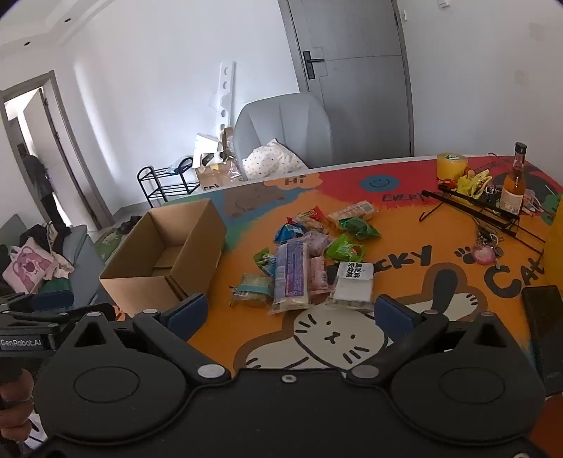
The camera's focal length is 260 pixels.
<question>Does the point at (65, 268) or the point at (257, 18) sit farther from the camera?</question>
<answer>point at (257, 18)</answer>
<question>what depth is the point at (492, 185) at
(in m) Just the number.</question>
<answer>0.48</answer>
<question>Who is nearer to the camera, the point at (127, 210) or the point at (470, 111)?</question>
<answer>point at (470, 111)</answer>
